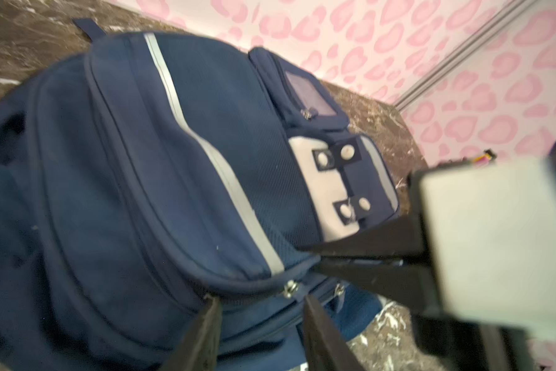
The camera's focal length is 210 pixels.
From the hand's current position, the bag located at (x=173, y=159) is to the left.
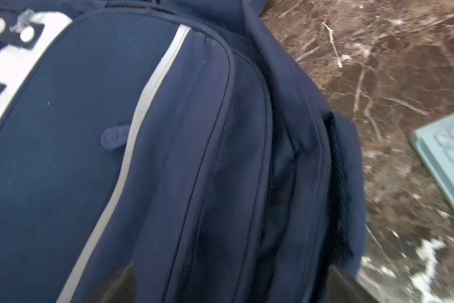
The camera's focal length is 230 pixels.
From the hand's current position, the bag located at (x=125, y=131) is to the left.
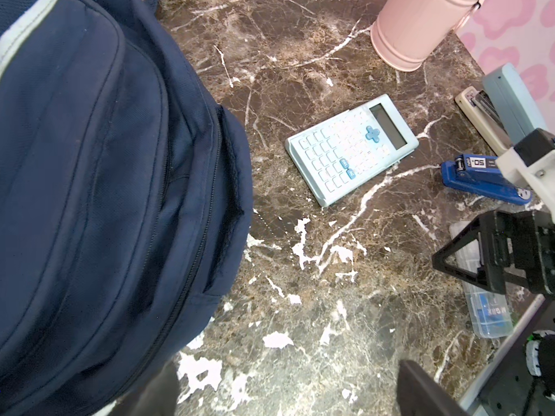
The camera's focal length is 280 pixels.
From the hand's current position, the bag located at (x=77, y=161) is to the left.
